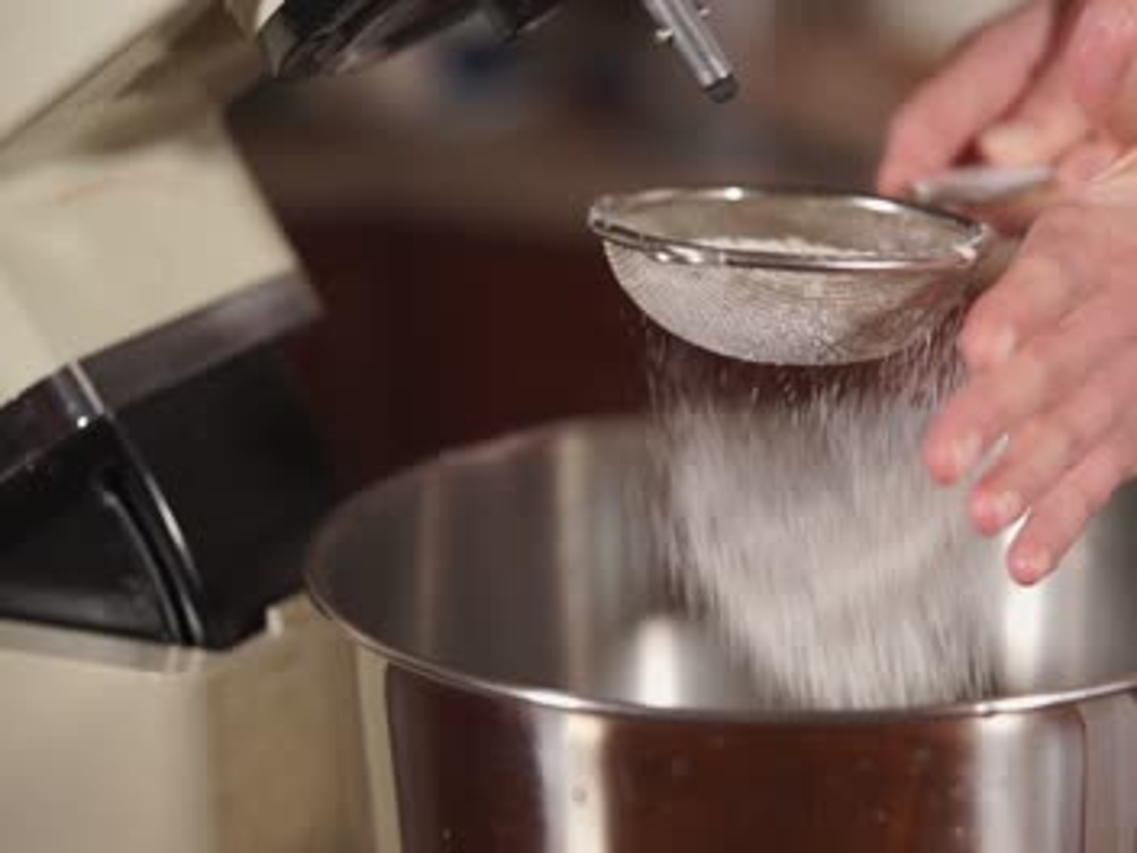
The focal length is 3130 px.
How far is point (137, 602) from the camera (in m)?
0.86
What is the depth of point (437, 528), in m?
0.91
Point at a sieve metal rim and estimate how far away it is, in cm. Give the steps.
Position in the image: (780, 260)
Opposite edges: (589, 221), (986, 243)
Apparent size = sqrt((986 - 589)^2 + (243 - 221)^2) = 398 px
Real size: about 10.5 cm
Depth = focal length * real size / apparent size = 3130 * 10.5 / 398 = 82.6 cm
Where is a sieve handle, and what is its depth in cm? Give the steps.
Position in the image: (980, 185)
Opposite edges: (912, 192), (1054, 176)
Apparent size = sqrt((1054 - 912)^2 + (192 - 176)^2) = 143 px
Real size: about 4.3 cm
Depth = focal length * real size / apparent size = 3130 * 4.3 / 143 = 94.1 cm
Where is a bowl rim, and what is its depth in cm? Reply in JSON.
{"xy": [799, 718], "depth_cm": 70.2}
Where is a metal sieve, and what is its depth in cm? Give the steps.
Position in the image: (789, 269)
Opposite edges: (608, 256), (970, 282)
Apparent size = sqrt((970 - 608)^2 + (282 - 256)^2) = 363 px
Real size: about 9.5 cm
Depth = focal length * real size / apparent size = 3130 * 9.5 / 363 = 81.9 cm
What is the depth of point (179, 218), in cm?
89.1
